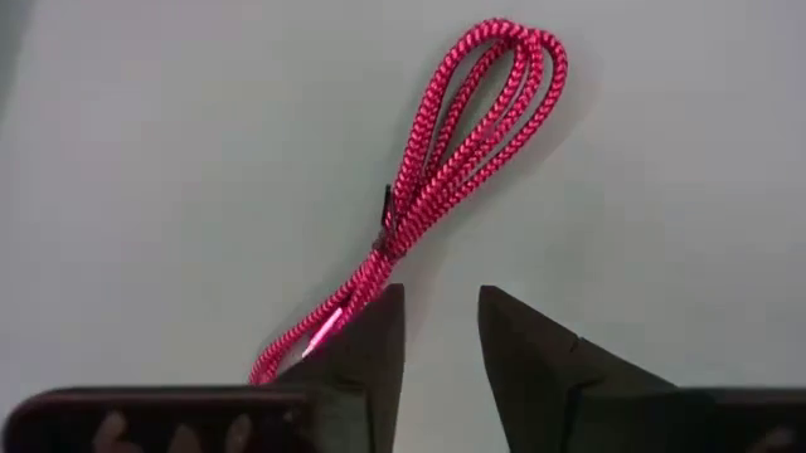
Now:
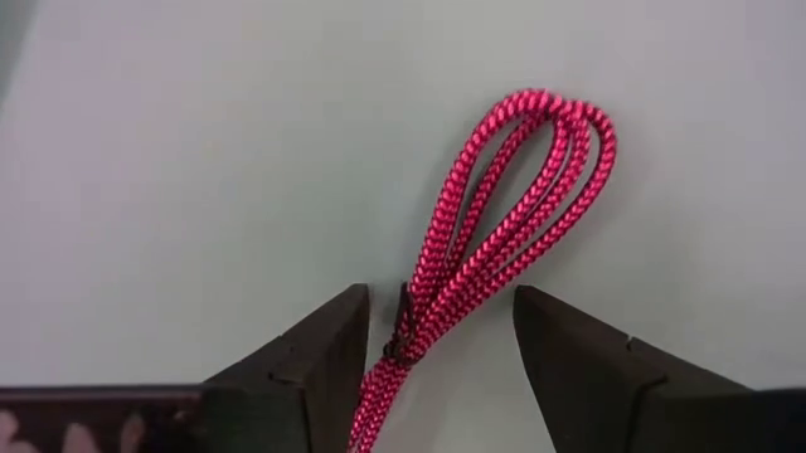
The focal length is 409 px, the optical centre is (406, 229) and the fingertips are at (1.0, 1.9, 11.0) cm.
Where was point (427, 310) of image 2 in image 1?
[407, 211]
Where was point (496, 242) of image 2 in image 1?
[465, 151]
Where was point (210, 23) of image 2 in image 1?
out of view
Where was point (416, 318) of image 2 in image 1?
[398, 218]
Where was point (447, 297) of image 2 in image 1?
[424, 199]
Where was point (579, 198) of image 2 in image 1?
[536, 114]
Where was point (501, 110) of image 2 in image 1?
[469, 36]
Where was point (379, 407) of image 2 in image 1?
[369, 296]
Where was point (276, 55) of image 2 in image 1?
out of view
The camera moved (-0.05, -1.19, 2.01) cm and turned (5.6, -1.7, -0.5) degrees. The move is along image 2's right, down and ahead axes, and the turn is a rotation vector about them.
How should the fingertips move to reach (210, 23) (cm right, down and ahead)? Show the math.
In image 1: out of view, so can't triangulate
Depth by eye ≈ 10.3 cm
Right of the camera = (x − centre x) × depth ÷ focal length = (210 − 406) × 10.3 ÷ 409 = -4.9 cm
Down from the camera = (y − centre y) × depth ÷ focal length = (23 − 229) × 10.3 ÷ 409 = -5.2 cm
Offset = (right, down, depth) − fingertips = (-4.9, -5.2, 10.3) − (1.0, 1.9, 11.0) = (-5.9, -7.1, -0.7) cm
Is that point where the fingertips would close? no
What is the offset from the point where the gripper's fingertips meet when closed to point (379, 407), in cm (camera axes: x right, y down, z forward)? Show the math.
In image 1: (369, 296)
Lens distortion: small
With the camera's turn undone = (369, 296) rotated by (-5.6, 1.7, 0.5) degrees = (380, 337)
Disparity in y = 337 − 407 = -70 px
Pixels from centre = 337 − 229 = 108 px
Depth = (focal length × move down − pixels from centre × move ahead) ÷ disparity = (409 × (-1.19) − 108 × 2.01) ÷ (-70) = (-486.71 − 217.08) ÷ (-70) = -703.79 ÷ (-70) = 10.1 cm
Right of the camera = (x − centre x) × depth ÷ focal length = (379 − 406) × 10.1 ÷ 409 = -0.7 cm
Down from the camera = (y − centre y) × depth ÷ focal length = (407 − 229) × 10.1 ÷ 409 = 4.4 cm
Offset = (right, down, depth) − fingertips = (-0.7, 4.4, 10.1) − (1.0, 1.9, 11.0) = (-1.7, 2.5, -0.9) cm
Is that point where the fingertips would close? no
